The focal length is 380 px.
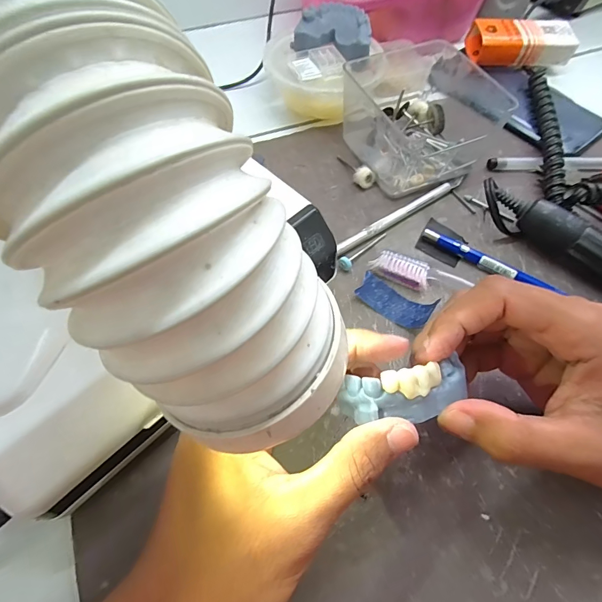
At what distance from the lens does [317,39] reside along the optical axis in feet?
1.07

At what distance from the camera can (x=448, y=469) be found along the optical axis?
0.21 metres

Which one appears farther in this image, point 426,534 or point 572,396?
point 426,534

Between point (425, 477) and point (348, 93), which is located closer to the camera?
point (425, 477)

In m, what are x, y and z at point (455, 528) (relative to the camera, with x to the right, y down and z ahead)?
(0.080, 0.117, 0.197)

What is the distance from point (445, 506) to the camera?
0.20m

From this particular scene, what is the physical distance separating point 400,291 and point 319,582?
173mm

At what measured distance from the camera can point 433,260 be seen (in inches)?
10.87

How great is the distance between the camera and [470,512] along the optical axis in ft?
0.66

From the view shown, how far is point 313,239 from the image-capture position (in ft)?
0.69

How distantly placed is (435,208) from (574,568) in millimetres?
238

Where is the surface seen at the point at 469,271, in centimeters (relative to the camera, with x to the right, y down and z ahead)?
(12.1, -2.1, 27.3)

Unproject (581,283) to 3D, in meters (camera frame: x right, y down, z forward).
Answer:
(0.196, -0.012, 0.265)

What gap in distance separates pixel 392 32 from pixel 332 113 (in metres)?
0.14

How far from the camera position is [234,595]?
123mm

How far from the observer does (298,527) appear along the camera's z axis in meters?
0.13

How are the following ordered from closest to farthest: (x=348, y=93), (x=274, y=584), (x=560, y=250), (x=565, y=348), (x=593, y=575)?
(x=274, y=584), (x=565, y=348), (x=593, y=575), (x=560, y=250), (x=348, y=93)

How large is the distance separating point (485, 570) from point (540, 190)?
0.27 metres

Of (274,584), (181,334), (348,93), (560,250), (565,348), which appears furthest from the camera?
(348,93)

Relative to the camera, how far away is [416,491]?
0.20m

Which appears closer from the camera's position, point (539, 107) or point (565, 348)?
point (565, 348)

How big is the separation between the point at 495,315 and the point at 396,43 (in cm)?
35.2

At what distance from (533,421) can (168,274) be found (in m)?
0.15
